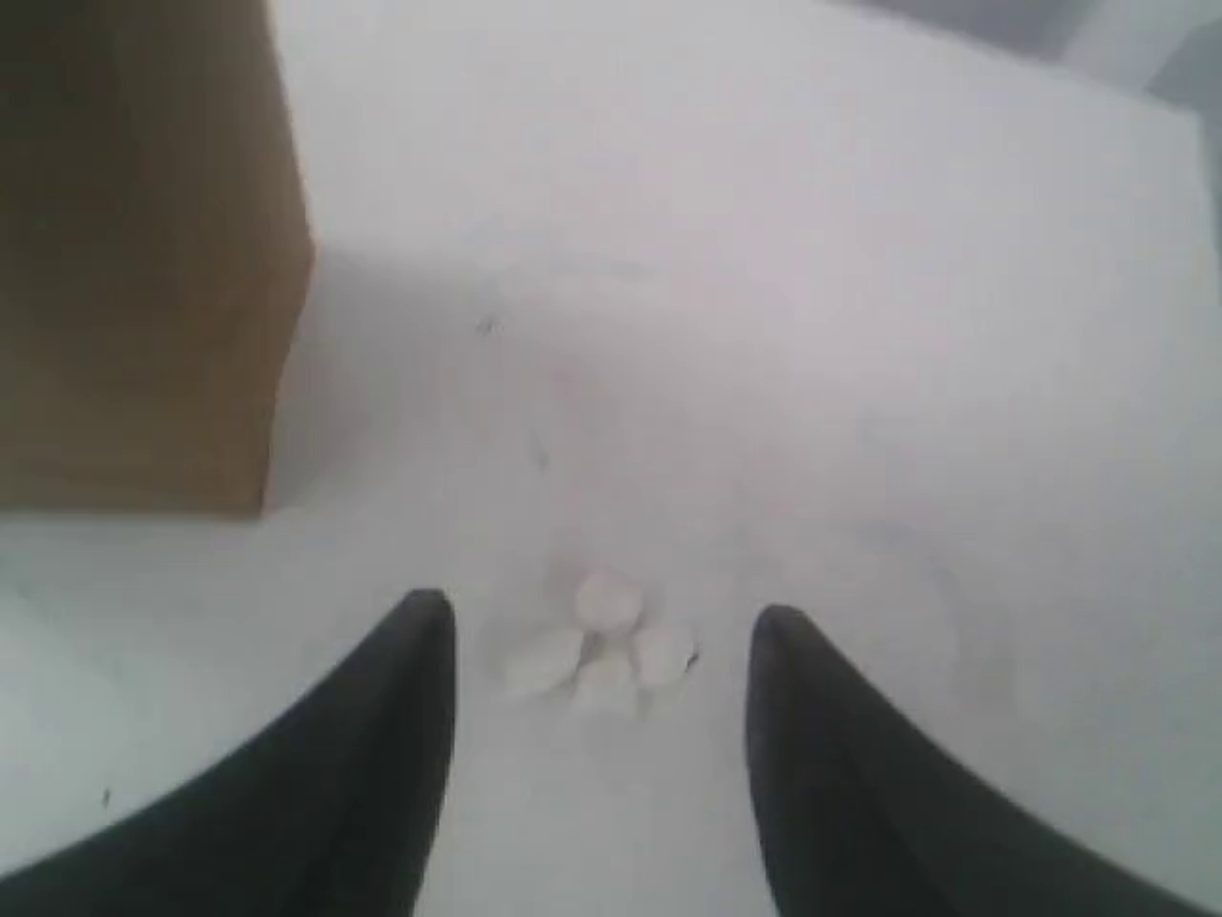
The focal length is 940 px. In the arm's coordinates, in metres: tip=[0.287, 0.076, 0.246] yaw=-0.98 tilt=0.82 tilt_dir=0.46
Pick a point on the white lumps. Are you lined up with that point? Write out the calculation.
White lumps: pixel (608, 600)
Going straight down, the gripper lands at: (493, 799)
Error right in the image ≈ 0.040 m
Error up in the image ≈ 0.073 m
Image right, in the arm's axes = (cos(yaw), sin(yaw)) = (cos(-0.98), sin(-0.98)) = (0.557, -0.830)
Image up, in the arm's axes = (-sin(yaw), cos(yaw)) = (0.830, 0.557)
Move = error right · image right + error up · image up = 0.040 · (0.557, -0.830) + 0.073 · (0.830, 0.557) = (0.083, 0.007) m
Target = tip + move = (0.287, 0.076) + (0.083, 0.007) = (0.370, 0.083) m
Length of the move = √(0.083² + 0.007²) = 0.083 m
Lined up (within 0.02 m)? 0.083 ≥ 0.02, so no
